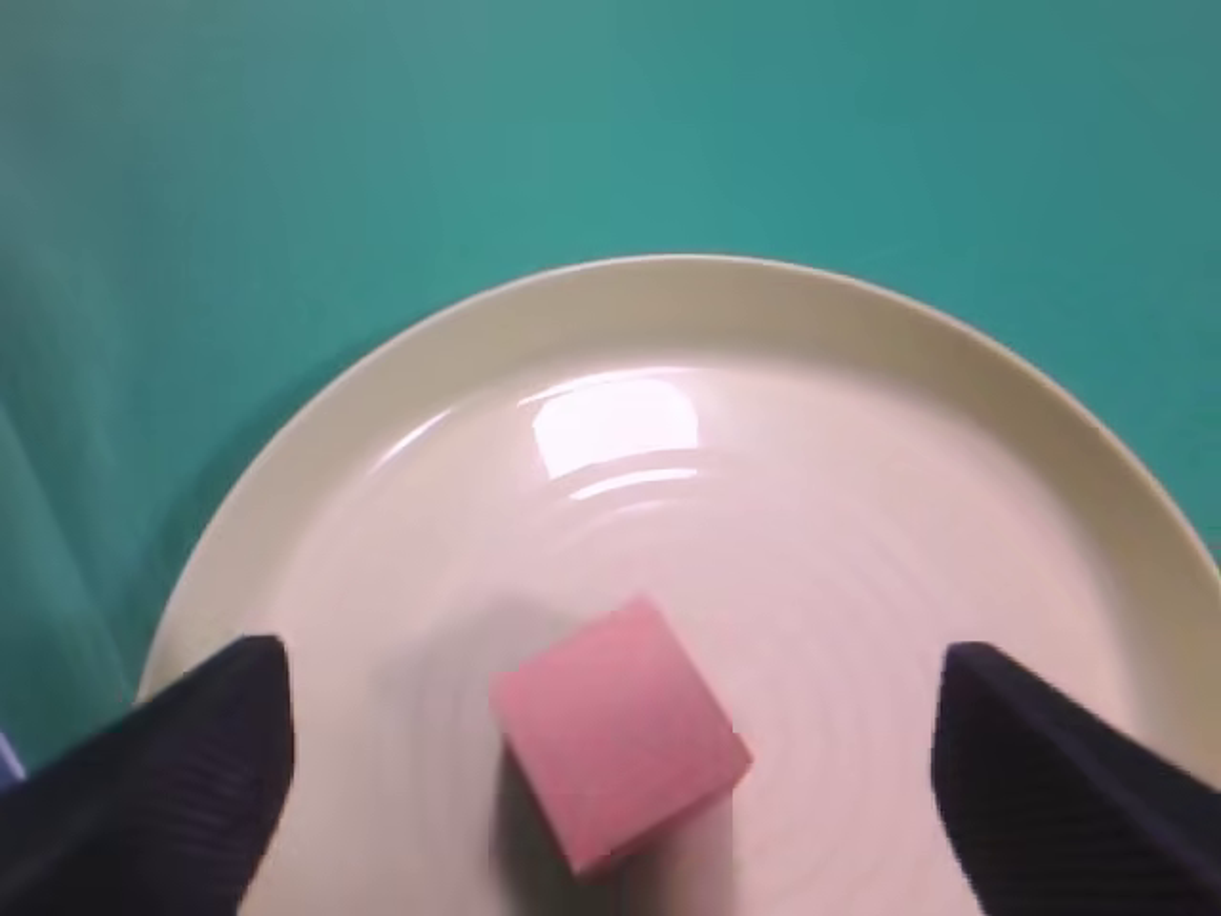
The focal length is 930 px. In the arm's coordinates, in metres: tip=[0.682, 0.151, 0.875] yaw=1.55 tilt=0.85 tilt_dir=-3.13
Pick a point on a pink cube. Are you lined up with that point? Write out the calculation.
Pink cube: at (617, 731)
Where the gripper would land, going straight down: (609, 658)
Gap right in the picture ≈ 0.000 m
Gap up in the picture ≈ -0.011 m
Picture right, in the arm's axes = (cos(yaw), sin(yaw)) = (cos(1.55), sin(1.55)) = (0.021, 1.000)
Picture up, in the arm's axes = (-sin(yaw), cos(yaw)) = (-1.000, 0.021)
Move = gap right · picture right + gap up · picture up = 0.000 · (0.021, 1.000) + (-0.011) · (-1.000, 0.021) = (0.011, 0.000) m
Goal = tip + move = (0.682, 0.151) + (0.011, 0.000) = (0.693, 0.151) m
Length of the move = √(0.011² + 0.000²) = 0.011 m
Lined up (within 0.02 m)? 0.011 < 0.02, so yes
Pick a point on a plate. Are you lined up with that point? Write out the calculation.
Plate: at (861, 382)
Where the gripper would land, going straight down: (609, 658)
Gap right in the picture ≈ 0.055 m
Gap up in the picture ≈ 0.065 m
Picture right, in the arm's axes = (cos(yaw), sin(yaw)) = (cos(1.55), sin(1.55)) = (0.021, 1.000)
Picture up, in the arm's axes = (-sin(yaw), cos(yaw)) = (-1.000, 0.021)
Move = gap right · picture right + gap up · picture up = 0.055 · (0.021, 1.000) + 0.065 · (-1.000, 0.021) = (-0.064, 0.056) m
Goal = tip + move = (0.682, 0.151) + (-0.064, 0.056) = (0.618, 0.207) m
Length of the move = √((-0.064)² + 0.056²) = 0.085 m
Lined up (within 0.02 m)? 0.085 ≥ 0.02, so no
